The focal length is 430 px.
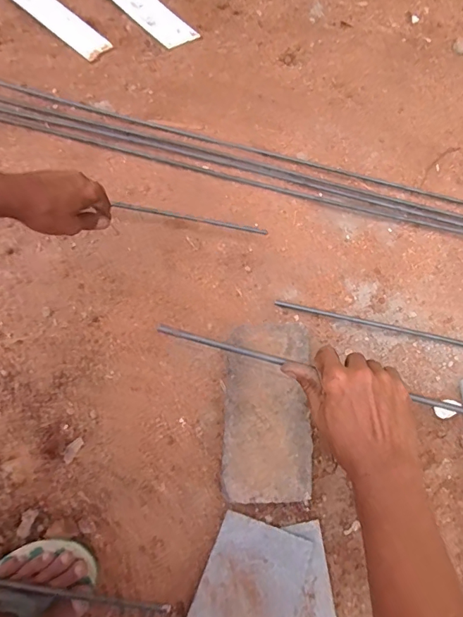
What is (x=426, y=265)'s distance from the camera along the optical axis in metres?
0.649

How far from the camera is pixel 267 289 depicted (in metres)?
0.665

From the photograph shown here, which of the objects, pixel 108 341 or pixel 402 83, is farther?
pixel 402 83

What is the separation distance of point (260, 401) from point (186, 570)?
218mm

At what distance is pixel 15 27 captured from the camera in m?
1.019

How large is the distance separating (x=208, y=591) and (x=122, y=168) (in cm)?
65.5

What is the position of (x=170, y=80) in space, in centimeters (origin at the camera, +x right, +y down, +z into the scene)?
(-11.3, -47.7, 90.5)

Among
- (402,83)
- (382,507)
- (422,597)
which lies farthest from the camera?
(402,83)

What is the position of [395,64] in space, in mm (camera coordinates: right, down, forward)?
(356, -526, 834)

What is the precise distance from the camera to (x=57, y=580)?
0.557 meters

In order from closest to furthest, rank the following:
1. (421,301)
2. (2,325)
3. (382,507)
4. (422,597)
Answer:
(422,597)
(382,507)
(421,301)
(2,325)

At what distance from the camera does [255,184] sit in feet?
2.431

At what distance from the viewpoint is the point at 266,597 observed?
508 mm

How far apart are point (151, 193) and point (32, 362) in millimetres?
320

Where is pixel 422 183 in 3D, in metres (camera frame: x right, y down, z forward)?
(0.345, -0.225, 0.701)

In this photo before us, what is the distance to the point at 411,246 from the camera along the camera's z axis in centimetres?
66.2

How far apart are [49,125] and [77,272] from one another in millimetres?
337

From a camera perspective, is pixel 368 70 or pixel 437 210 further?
pixel 368 70

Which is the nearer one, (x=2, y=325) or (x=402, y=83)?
(x=2, y=325)

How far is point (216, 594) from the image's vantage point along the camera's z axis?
51.8cm

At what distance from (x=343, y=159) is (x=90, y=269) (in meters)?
0.469

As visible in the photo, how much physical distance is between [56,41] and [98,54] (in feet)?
0.399

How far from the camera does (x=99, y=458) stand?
0.612m
